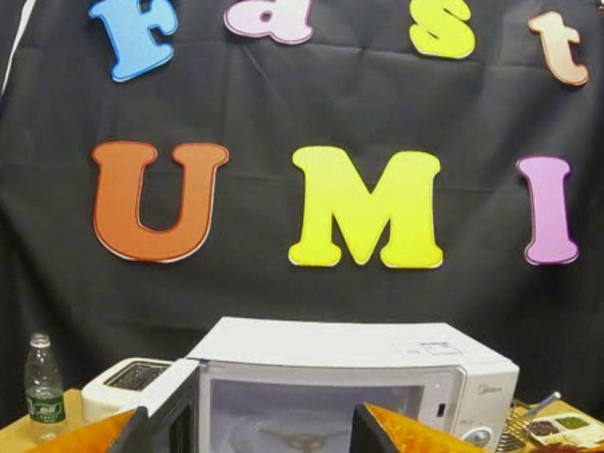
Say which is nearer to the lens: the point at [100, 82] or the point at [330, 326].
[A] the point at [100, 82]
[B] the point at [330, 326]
B
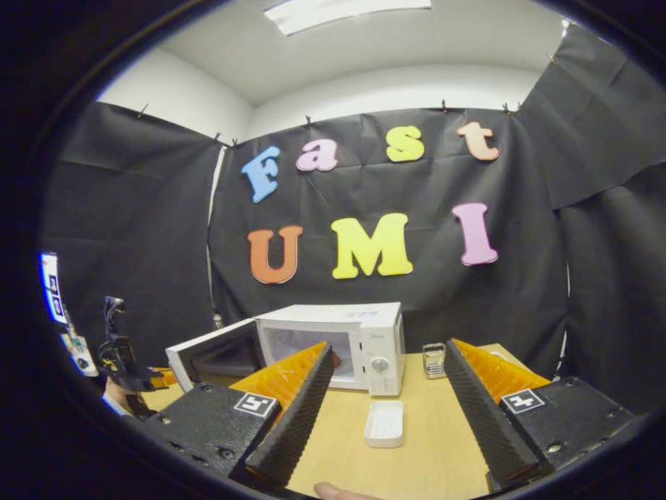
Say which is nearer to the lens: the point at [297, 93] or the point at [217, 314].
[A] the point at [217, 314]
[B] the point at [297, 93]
A
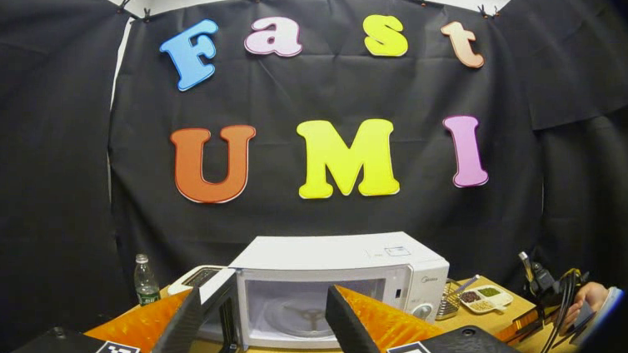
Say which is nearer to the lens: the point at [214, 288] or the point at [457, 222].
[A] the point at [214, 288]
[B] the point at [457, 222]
A
